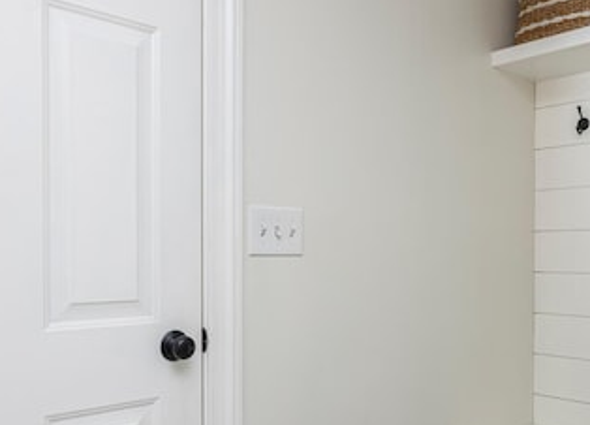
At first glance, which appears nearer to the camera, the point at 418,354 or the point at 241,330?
the point at 241,330

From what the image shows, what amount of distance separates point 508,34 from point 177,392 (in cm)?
179

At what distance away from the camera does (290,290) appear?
1602mm

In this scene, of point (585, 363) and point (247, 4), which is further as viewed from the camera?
point (585, 363)

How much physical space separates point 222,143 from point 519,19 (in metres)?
1.40

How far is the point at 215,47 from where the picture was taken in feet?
4.92

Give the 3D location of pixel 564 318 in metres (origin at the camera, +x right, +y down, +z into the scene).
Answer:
(1.03, 0.41, 2.34)

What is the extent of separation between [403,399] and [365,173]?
2.29 feet

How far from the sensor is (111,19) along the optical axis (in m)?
1.35

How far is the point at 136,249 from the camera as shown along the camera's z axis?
1353 millimetres

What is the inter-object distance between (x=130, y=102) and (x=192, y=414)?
27.6 inches

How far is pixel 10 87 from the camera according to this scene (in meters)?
1.21

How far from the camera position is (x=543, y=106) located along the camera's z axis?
2.48 meters

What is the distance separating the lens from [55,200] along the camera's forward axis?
4.11 ft

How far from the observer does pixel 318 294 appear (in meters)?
1.67

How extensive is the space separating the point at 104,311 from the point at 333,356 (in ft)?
2.17

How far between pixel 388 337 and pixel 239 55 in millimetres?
903

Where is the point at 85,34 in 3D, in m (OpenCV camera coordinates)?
(-0.42, -0.35, 1.32)

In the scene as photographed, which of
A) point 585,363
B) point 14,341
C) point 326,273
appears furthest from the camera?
point 585,363

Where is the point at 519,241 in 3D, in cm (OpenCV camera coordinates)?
(86, 11, 238)

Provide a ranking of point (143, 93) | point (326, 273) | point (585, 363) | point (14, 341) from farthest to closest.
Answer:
point (585, 363) > point (326, 273) > point (143, 93) > point (14, 341)

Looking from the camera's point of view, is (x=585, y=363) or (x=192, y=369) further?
(x=585, y=363)

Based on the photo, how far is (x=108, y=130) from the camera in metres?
1.33
